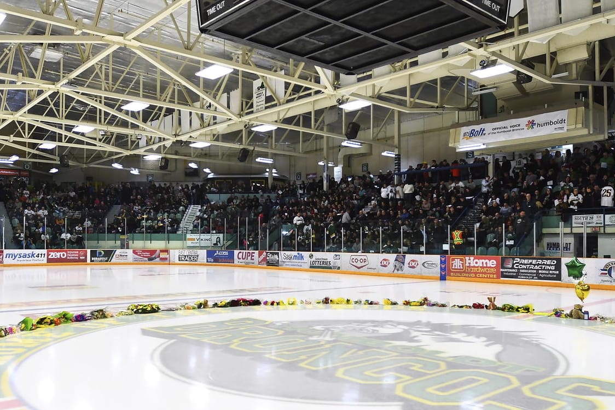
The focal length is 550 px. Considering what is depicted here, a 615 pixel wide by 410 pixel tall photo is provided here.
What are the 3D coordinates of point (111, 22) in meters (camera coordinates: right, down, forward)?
(-5.56, -5.16, 16.17)

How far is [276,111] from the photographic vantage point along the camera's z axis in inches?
975

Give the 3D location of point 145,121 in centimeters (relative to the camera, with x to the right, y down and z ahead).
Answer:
(-1007, -516, 3495)

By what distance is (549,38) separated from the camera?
1489 cm

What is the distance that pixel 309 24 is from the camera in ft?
20.7

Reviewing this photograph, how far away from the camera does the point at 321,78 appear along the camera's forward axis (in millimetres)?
19185

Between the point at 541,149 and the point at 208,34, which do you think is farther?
the point at 541,149

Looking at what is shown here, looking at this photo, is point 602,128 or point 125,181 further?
point 125,181

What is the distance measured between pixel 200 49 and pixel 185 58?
3.39 m

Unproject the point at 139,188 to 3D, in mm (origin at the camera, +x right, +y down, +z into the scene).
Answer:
(-13557, -1324, 45191)

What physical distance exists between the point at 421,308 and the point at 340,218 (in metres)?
18.1

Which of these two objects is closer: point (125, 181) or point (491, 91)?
point (491, 91)

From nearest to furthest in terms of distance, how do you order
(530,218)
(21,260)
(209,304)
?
(209,304) → (530,218) → (21,260)

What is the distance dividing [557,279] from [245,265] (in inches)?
686

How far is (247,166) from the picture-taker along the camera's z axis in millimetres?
46383

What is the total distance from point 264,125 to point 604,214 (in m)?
13.8

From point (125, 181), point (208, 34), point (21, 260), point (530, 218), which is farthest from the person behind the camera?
point (125, 181)

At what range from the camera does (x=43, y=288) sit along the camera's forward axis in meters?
16.8

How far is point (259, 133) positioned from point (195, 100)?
42.1 ft

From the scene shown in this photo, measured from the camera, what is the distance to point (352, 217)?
2959cm

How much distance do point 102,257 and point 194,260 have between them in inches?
214

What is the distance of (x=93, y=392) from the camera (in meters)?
5.19

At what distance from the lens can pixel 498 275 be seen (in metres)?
19.9
